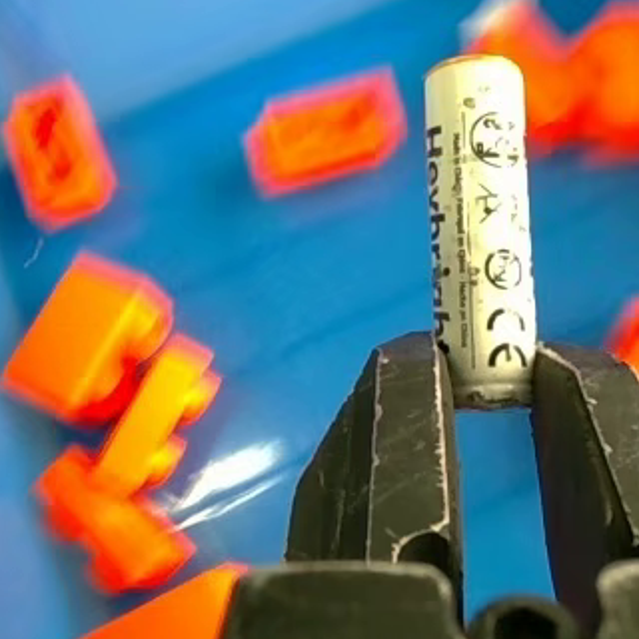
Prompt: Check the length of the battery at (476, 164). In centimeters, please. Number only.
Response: 4.8

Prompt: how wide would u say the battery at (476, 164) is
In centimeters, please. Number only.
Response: 1.3

